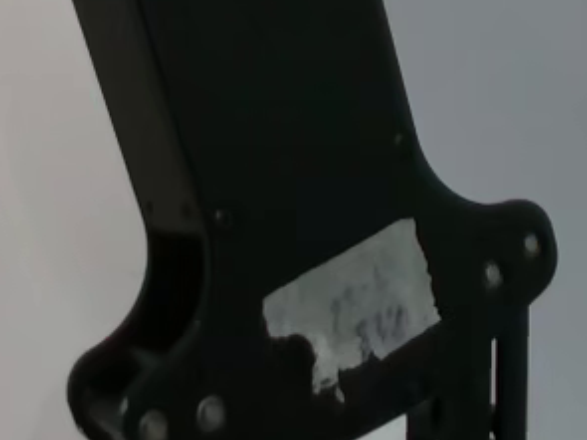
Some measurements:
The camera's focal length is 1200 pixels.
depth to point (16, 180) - 56 centimetres
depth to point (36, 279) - 51 centimetres
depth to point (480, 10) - 57 centimetres
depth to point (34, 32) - 66 centimetres
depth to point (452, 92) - 58 centimetres
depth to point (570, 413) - 53 centimetres
